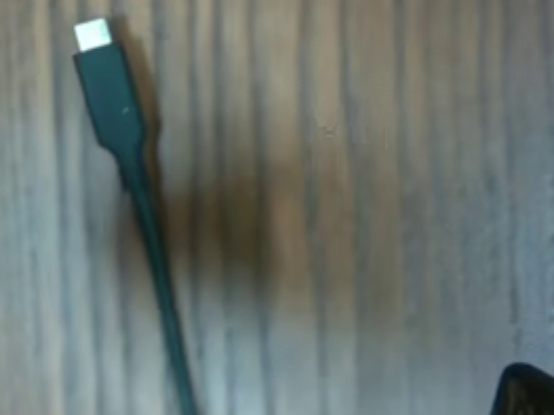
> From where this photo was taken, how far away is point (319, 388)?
Estimated at 16.9 centimetres.
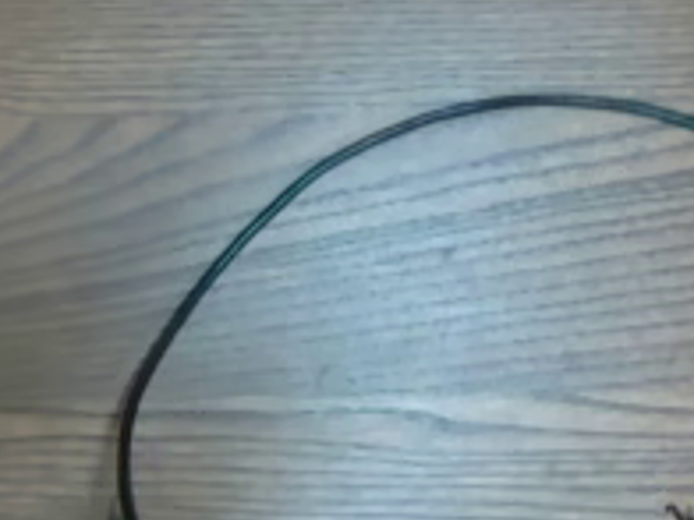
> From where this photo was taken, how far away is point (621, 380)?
Estimated at 49.6 centimetres.
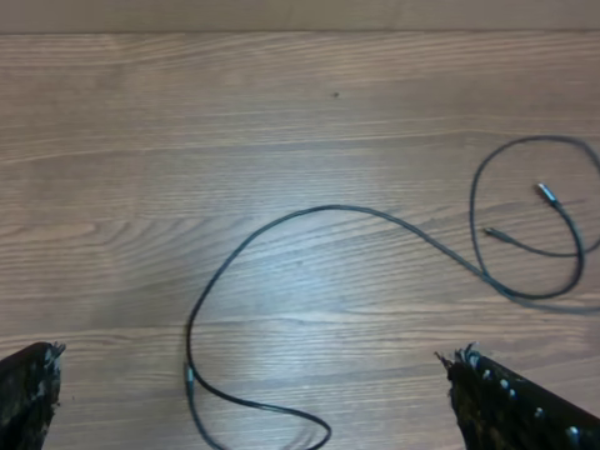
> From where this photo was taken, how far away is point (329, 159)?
Estimated at 52.8 centimetres.
